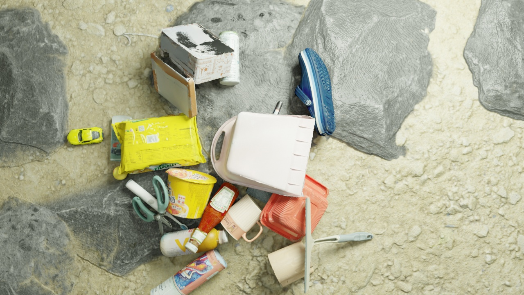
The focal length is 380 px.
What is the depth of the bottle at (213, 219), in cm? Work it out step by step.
Endpoints: (233, 185), (188, 249)
Real size ≈ 21.1 cm
Size in the image = √((233 - 188)² + (249 - 185)²) = 78 px
Distance = focal length × real size / size in the image = 380 × 21.1 / 78 = 102.8 cm
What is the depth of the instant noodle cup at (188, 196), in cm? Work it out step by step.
Endpoints: (167, 181), (216, 181)
Real size ≈ 13.6 cm
Size in the image = 216 - 167 = 49 px
Distance = focal length × real size / size in the image = 380 × 13.6 / 49 = 105.5 cm
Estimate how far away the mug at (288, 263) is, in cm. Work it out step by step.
Endpoints: (269, 261), (304, 246)
Real size ≈ 10.7 cm
Size in the image = √((304 - 269)² + (261 - 246)²) = 38 px
Distance = focal length × real size / size in the image = 380 × 10.7 / 38 = 107.0 cm
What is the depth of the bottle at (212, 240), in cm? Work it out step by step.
Endpoints: (159, 246), (227, 235)
Real size ≈ 19.0 cm
Size in the image = √((227 - 159)² + (246 - 235)²) = 69 px
Distance = focal length × real size / size in the image = 380 × 19.0 / 69 = 104.6 cm
